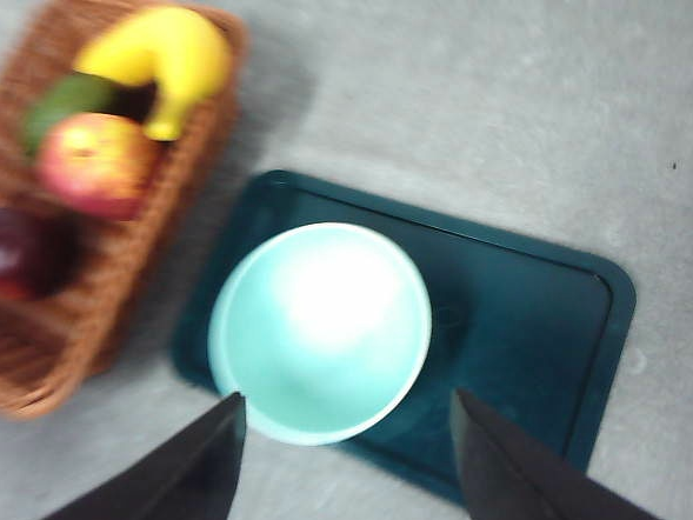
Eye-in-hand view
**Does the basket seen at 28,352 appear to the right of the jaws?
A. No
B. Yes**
A

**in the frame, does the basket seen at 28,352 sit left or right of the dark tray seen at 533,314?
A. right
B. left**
B

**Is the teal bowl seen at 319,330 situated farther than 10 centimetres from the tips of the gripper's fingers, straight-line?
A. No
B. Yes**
B

